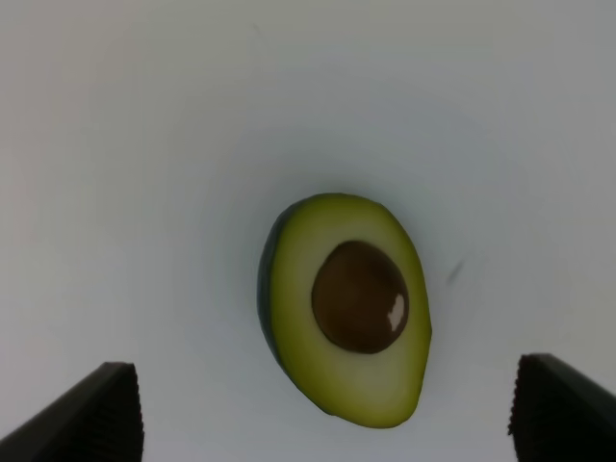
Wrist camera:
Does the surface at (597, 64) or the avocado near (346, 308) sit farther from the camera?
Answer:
surface at (597, 64)
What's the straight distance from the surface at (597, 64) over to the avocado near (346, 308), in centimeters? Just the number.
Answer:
15.7
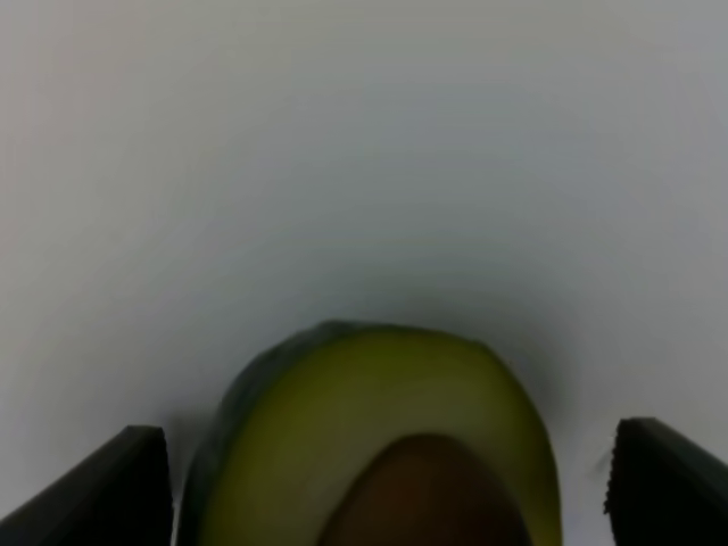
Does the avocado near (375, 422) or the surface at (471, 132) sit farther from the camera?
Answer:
surface at (471, 132)
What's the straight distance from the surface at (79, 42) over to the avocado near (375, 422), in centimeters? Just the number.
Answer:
8.3
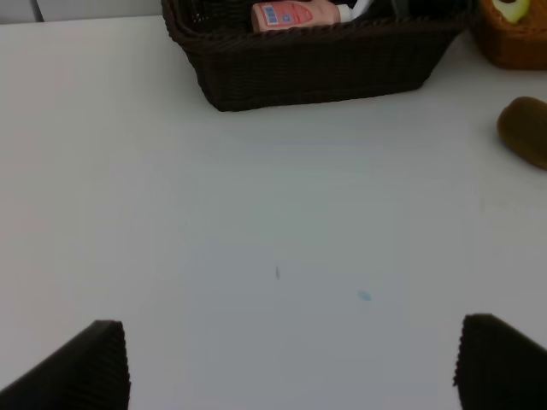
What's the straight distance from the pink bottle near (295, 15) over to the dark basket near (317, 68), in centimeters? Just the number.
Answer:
10.4
